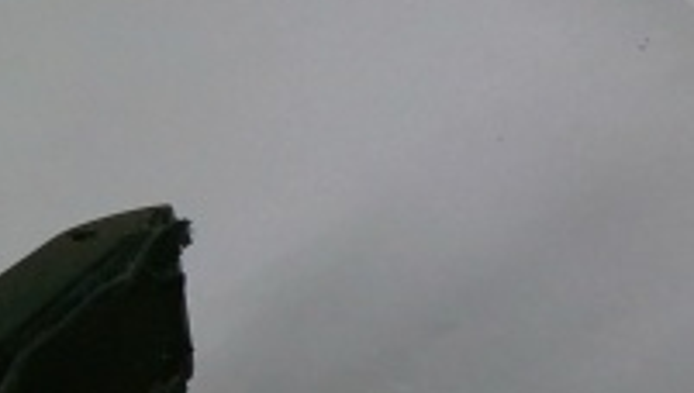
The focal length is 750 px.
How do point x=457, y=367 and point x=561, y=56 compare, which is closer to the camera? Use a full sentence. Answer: Comparing how far point x=457, y=367 and point x=561, y=56 are from the camera, the nearer is point x=457, y=367.
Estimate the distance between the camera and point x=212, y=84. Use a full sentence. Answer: As far as I can tell, point x=212, y=84 is 192 millimeters from the camera.
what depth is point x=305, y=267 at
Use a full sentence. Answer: From the viewpoint of this photo, point x=305, y=267 is 159 millimeters away.
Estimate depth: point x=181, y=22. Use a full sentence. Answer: From where the picture was taken, point x=181, y=22 is about 206 millimeters away.
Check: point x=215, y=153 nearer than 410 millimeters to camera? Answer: Yes
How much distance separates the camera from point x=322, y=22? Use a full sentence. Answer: In this image, the depth of point x=322, y=22 is roughly 194 millimeters.
